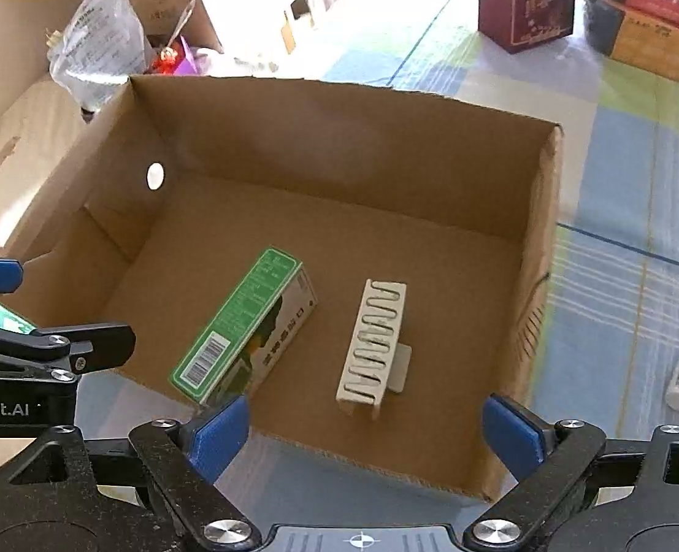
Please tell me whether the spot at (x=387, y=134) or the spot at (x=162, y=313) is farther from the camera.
The spot at (x=162, y=313), by depth.

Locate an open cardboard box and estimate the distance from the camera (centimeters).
(x=338, y=135), 32 cm

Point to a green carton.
(x=240, y=325)

